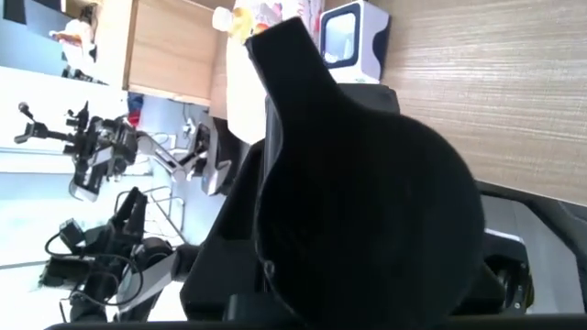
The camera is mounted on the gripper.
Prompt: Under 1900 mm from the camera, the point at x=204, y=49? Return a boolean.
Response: true

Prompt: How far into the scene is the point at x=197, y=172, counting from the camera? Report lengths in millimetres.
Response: 2310 mm

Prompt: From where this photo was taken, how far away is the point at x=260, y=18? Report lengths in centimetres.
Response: 57.9 cm

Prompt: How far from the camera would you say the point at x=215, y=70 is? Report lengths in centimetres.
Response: 100.7 cm

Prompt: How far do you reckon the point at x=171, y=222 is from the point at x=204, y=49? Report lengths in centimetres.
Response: 264.1 cm

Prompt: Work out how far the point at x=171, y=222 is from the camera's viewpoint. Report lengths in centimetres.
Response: 319.3 cm

